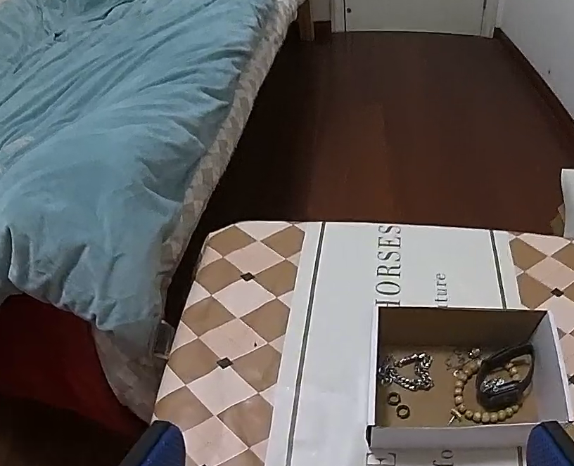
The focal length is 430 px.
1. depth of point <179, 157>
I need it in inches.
Roughly 24.0 in.
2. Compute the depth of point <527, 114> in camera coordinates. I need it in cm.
Approximately 153.4 cm.
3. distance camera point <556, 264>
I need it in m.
Looks like 0.475 m.
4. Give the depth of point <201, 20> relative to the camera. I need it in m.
Somewhere near 0.920 m.
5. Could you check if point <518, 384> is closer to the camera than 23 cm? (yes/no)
no
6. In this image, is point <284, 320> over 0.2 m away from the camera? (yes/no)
yes
